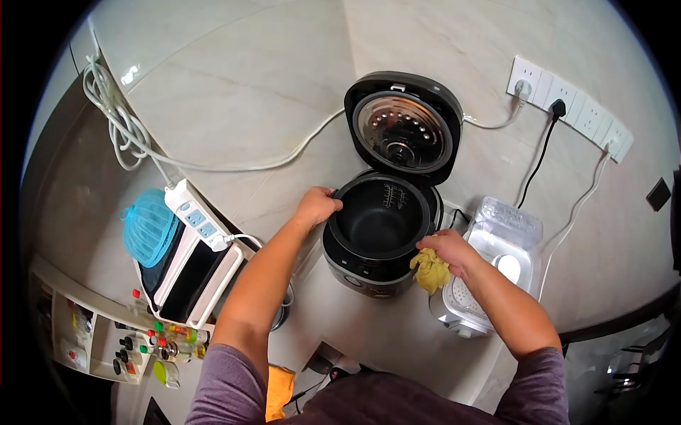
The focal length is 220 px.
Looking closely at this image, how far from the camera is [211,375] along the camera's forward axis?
175 mm

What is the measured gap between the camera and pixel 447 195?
2.263ft

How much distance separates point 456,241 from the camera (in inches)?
13.94

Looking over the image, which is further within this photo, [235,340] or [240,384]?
[235,340]

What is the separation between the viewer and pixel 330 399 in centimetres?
30.3

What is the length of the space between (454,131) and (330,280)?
1.834 ft

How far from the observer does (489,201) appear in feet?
1.648

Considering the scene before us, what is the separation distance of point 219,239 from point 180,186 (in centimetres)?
14.4

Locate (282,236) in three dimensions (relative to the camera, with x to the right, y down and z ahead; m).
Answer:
(-0.127, 0.028, 0.380)

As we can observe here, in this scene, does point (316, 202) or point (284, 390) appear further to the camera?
point (284, 390)

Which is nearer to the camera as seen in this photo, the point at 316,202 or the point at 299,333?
the point at 316,202

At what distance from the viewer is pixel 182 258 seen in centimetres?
39.0

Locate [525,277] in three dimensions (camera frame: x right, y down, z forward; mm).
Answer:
(474, 154, 446)

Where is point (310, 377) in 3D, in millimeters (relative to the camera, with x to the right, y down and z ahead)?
(-266, 981, 1103)

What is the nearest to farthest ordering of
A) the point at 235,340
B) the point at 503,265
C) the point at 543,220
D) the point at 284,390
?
1. the point at 235,340
2. the point at 503,265
3. the point at 543,220
4. the point at 284,390

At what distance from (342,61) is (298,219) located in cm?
39.5

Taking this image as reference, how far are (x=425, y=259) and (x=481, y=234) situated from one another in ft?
1.080

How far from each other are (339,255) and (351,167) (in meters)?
0.291

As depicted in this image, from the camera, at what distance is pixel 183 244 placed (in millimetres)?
403

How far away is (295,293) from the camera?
68.5cm

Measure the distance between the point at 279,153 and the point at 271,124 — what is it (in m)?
0.070

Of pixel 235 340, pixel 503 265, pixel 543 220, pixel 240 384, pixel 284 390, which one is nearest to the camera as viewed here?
pixel 240 384

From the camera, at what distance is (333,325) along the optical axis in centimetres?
61.8
